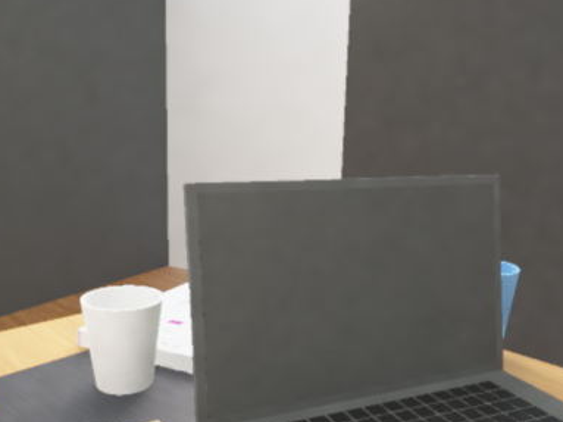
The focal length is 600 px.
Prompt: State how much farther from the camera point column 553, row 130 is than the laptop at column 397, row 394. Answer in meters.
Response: 0.317 m

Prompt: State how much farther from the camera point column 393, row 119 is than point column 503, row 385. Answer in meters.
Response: 0.483 m

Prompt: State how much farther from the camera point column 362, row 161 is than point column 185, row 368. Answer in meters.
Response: 0.503 m

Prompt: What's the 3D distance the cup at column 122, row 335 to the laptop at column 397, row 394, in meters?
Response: 0.266 m

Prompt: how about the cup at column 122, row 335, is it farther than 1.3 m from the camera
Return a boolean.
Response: False

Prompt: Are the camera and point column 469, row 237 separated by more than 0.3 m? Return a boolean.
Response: True

